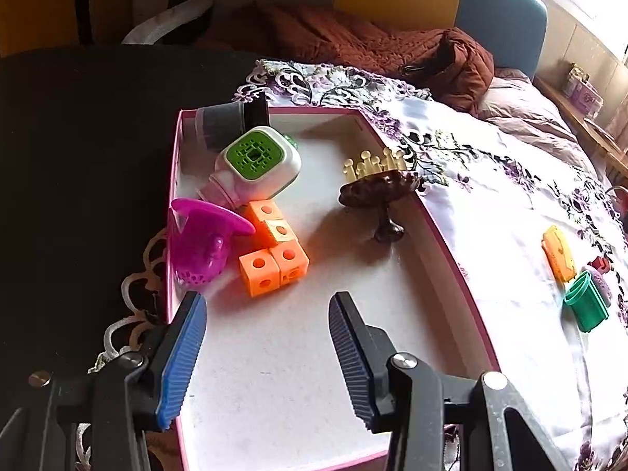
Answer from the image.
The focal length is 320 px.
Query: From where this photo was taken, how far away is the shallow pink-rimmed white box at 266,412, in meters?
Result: About 0.153 meters.
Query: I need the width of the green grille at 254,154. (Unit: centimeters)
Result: About 3.5 centimeters.
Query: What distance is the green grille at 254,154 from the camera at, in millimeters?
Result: About 234 millimeters.
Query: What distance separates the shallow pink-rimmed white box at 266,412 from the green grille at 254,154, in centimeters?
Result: About 17.5 centimeters.
